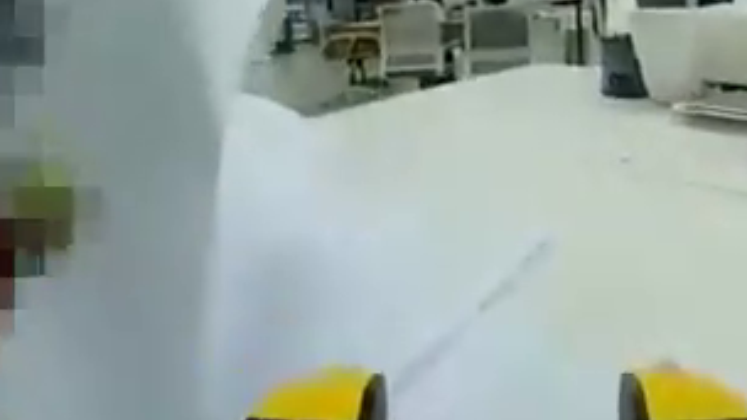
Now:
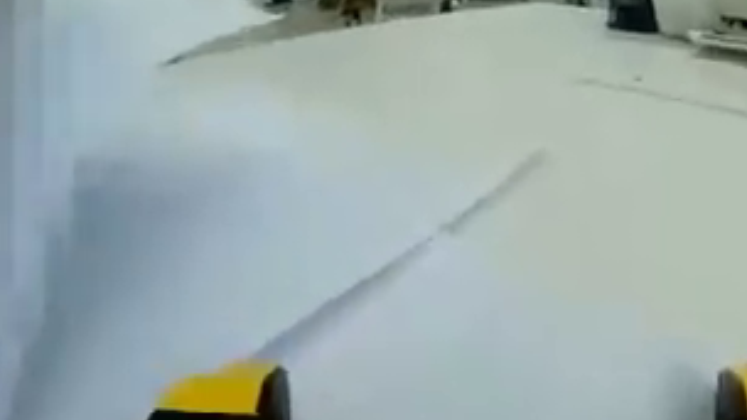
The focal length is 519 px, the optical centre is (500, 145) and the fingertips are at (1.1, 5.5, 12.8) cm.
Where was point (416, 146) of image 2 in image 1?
[443, 239]
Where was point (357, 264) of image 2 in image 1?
[413, 341]
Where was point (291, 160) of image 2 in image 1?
[341, 248]
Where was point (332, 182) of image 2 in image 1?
[383, 274]
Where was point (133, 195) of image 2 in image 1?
[218, 277]
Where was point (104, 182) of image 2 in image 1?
[191, 267]
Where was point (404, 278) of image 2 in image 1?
[446, 360]
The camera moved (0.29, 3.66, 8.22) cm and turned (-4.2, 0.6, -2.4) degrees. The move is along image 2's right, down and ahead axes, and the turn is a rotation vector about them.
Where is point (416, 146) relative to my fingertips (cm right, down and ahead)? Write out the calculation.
In image 1: (443, 239)
Lens distortion: small
Corrected for the turn = (443, 239) rotated by (4.2, -0.6, 2.4) degrees = (435, 198)
Parallax in y = 198 − 146 = 52 px
Pixels from centre = 198 − 145 = 53 px
Depth = (focal length × move down − pixels from centre × move ahead) / parallax = (519 × 3.66 − 53 × 8.22) / 52 = (1899.54 − 435.66) / 52 = 1463.88 / 52 = 28.2 cm
Right of the camera = (x − centre x) × depth / focal length = (416 − 500) × 28.2 / 519 = -4.6 cm
Down from the camera = (y − centre y) × depth / focal length = (146 − 145) × 28.2 / 519 = 0.1 cm
Offset = (right, down, depth) − fingertips = (-4.6, 0.1, 28.2) − (1.1, 5.5, 12.8) = (-5.7, -5.4, 15.4) cm
Between the fingers? no
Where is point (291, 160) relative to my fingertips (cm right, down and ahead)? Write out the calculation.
In image 1: (341, 248)
Lens distortion: too large to triangulate
Depth by eye ≈ 26.3 cm
Right of the camera ≈ -11.3 cm
Down from the camera ≈ 0.8 cm
Offset = (right, down, depth) − fingertips = (-11.3, 0.8, 26.3) − (1.1, 5.5, 12.8) = (-12.4, -4.7, 13.5) cm
Between the fingers? no
